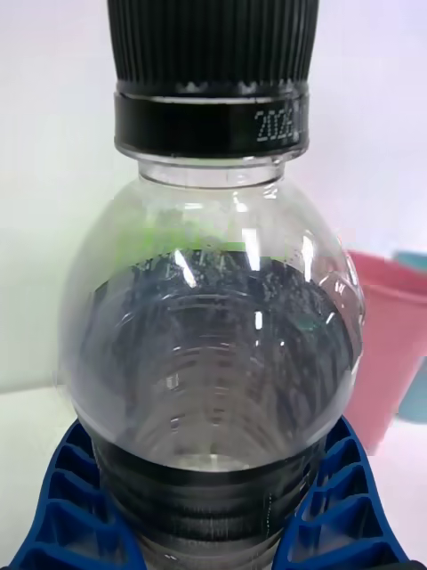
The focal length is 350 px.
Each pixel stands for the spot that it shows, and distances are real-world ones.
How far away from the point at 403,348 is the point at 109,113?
37.8 cm

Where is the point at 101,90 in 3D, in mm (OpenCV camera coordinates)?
(-106, -189, 333)

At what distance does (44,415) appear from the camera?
0.396 metres

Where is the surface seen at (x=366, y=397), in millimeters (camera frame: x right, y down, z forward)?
(168, 121, 379)

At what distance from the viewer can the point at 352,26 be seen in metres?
0.433

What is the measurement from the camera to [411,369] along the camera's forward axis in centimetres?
37.9

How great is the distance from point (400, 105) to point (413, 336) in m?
0.377

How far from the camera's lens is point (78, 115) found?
0.332 meters

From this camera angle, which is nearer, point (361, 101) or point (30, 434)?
point (30, 434)

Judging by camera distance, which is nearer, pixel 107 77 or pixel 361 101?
pixel 107 77

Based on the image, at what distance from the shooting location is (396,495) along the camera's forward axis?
388mm

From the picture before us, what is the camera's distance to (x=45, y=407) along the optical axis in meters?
0.408

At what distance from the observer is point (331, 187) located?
0.524m

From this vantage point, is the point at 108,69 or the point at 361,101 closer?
the point at 108,69

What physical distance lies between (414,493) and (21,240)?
513 mm

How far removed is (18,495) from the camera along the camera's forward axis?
0.308m

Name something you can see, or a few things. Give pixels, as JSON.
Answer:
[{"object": "bottle", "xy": [214, 357]}]

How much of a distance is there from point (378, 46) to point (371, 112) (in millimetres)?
79
